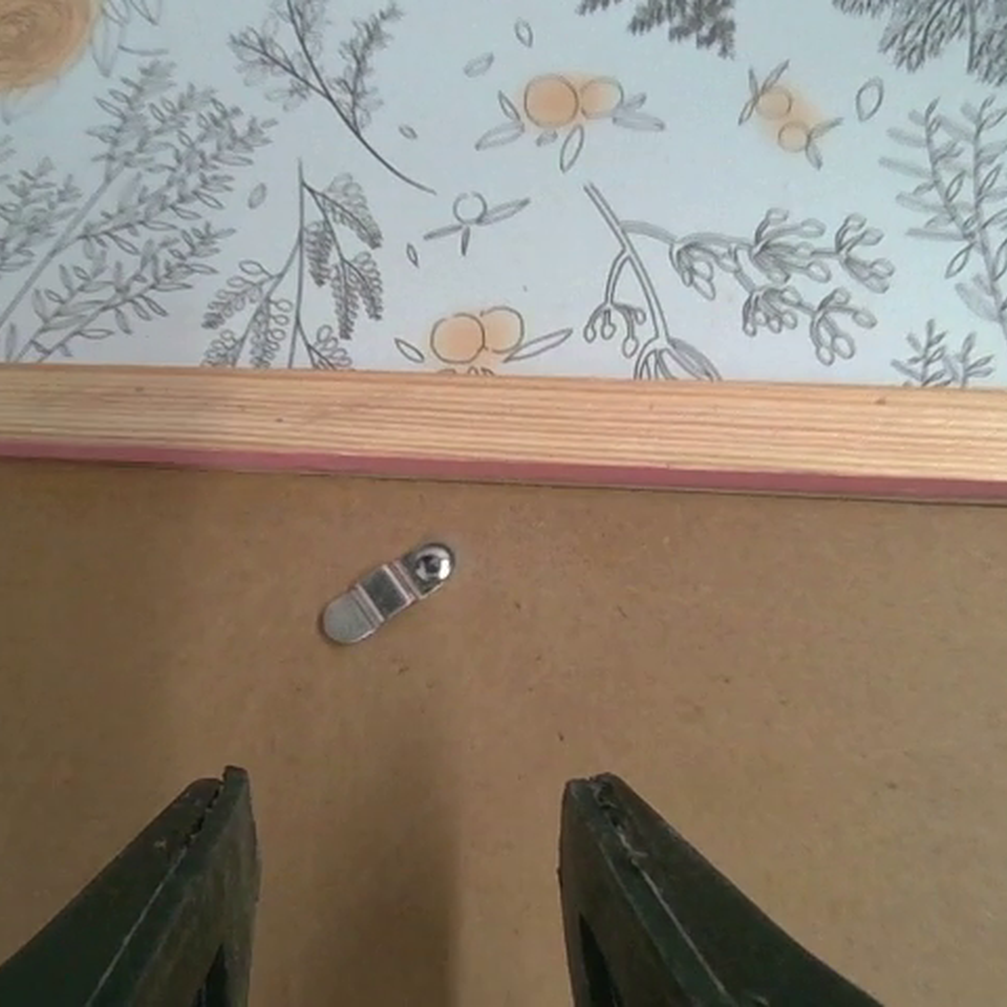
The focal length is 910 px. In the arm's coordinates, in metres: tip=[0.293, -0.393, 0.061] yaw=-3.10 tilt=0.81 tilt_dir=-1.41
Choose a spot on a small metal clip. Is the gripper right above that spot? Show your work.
Small metal clip: pixel (412, 575)
Spot straight below the gripper: (443, 834)
Offset right in the image ≈ -0.004 m
Offset up in the image ≈ 0.039 m
Image right, in the arm's axes = (cos(yaw), sin(yaw)) = (cos(-3.10), sin(-3.10)) = (-0.999, -0.042)
Image up, in the arm's axes = (-sin(yaw), cos(yaw)) = (0.042, -0.999)
Move = offset right · image right + offset up · image up = -0.004 · (-0.999, -0.042) + 0.039 · (0.042, -0.999) = (0.006, -0.039) m
Goal = tip + move = (0.293, -0.393) + (0.006, -0.039) = (0.299, -0.432) m
Length of the move = √(0.006² + (-0.039)²) = 0.039 m
Lined up (within 0.02 m)? 0.039 ≥ 0.02, so no
